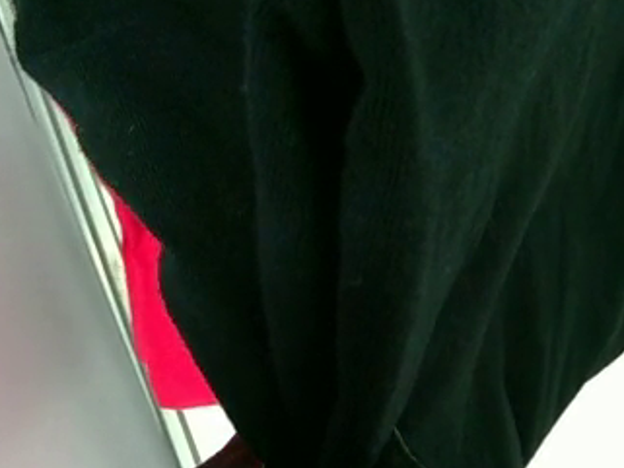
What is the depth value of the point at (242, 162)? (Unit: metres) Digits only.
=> 0.122
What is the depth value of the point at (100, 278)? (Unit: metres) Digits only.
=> 0.505
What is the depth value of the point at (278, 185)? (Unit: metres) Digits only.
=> 0.111
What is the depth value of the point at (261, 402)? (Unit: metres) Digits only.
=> 0.112
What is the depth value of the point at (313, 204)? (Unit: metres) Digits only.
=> 0.111
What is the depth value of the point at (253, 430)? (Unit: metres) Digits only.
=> 0.109
